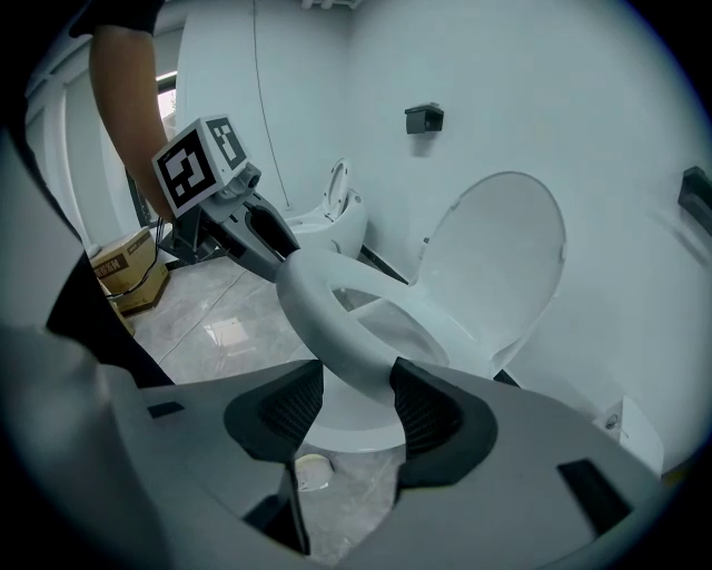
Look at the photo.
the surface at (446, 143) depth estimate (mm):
603
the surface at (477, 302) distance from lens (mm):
382
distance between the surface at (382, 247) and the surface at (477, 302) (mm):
1003
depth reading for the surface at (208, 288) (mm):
1070
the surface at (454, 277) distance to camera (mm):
435
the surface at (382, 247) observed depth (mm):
1325
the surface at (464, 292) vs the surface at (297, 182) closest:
surface at (464, 292)
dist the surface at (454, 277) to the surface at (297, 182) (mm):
1622
